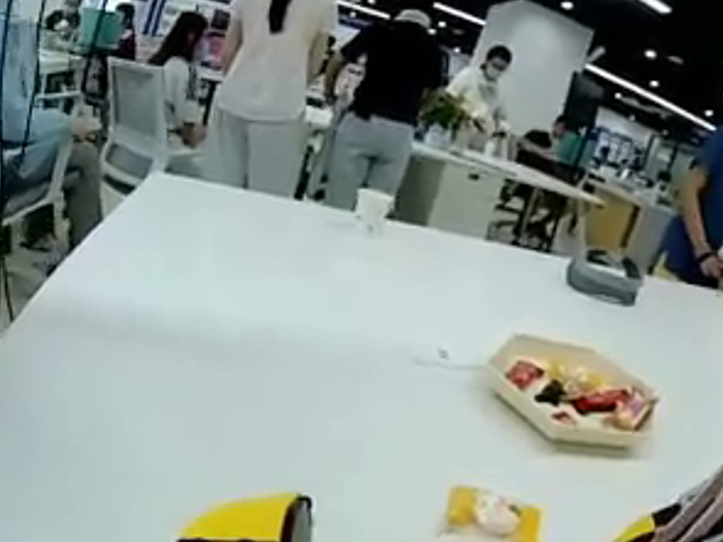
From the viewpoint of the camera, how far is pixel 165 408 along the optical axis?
1.336ft

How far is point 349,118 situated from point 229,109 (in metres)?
0.696

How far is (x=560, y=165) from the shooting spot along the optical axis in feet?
13.128

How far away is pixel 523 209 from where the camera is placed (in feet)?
13.278

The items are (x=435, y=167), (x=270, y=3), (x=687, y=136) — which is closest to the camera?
(x=270, y=3)

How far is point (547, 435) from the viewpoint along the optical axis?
472 millimetres

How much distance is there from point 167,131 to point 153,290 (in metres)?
1.671

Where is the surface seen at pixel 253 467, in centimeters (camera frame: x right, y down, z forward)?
(-9.0, 14.5, 37.3)

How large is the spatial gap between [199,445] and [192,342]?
153mm

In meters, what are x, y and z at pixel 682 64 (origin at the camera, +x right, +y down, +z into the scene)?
(3.279, -2.251, 4.420)

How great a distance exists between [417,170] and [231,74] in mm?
1644

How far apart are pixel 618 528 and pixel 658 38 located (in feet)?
18.560

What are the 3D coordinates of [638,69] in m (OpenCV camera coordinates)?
(2.869, -2.217, 4.707)

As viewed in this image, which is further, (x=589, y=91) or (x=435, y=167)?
(x=589, y=91)

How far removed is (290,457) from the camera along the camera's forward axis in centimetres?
39.3

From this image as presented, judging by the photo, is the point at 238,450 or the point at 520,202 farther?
the point at 520,202

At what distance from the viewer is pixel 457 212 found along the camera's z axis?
303.7cm

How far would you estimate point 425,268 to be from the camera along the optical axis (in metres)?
0.912

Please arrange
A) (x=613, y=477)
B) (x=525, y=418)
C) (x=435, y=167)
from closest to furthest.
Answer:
1. (x=613, y=477)
2. (x=525, y=418)
3. (x=435, y=167)

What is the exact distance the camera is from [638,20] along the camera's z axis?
4.415 metres

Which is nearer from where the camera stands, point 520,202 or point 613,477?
point 613,477

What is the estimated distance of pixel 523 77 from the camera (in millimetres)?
5044

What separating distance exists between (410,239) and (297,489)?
2.459ft
